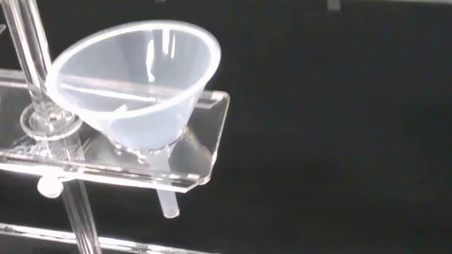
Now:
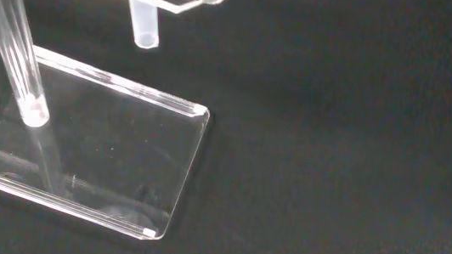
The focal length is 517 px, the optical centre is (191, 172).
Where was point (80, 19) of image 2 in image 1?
[120, 211]
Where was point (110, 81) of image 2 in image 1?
[149, 250]
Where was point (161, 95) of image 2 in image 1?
[188, 253]
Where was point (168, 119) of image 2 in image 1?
out of view
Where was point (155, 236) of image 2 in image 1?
out of view
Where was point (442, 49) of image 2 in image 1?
[394, 179]
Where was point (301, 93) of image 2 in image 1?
[293, 231]
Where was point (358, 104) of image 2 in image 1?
[339, 231]
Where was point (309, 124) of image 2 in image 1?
[305, 253]
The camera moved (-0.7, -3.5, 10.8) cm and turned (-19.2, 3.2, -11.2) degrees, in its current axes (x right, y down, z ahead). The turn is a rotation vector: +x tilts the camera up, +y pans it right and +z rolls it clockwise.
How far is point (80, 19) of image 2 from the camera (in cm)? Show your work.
Match in image 1: (120, 211)
Lens distortion: small
Without the rotation = (120, 211) rotated by (19.2, -3.2, 11.2) degrees = (98, 17)
Disparity in x = 98 - 80 = 18 px
Pixels from centre = 98 - 191 = -93 px
Depth = (focal length * move right - pixels from centre * move ahead) / disparity = (517 * (-0.7) - (-93) * 10.8) / 18 = (-361.9 - (-1004.4)) / 18 = 642.5 / 18 = 35.7 cm
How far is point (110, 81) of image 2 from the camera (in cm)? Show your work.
Match in image 1: (149, 250)
Lens distortion: small
Without the rotation = (149, 250) rotated by (19.2, -3.2, 11.2) degrees = (122, 63)
Disparity in y = 63 - 81 = -18 px
Pixels from centre = 63 - 172 = -109 px
Depth = (focal length * move down - pixels from centre * move ahead) / disparity = (517 * (-3.5) - (-109) * 10.8) / (-18) = (-1809.5 - (-1177.2)) / (-18) = -632.3 / (-18) = 35.1 cm
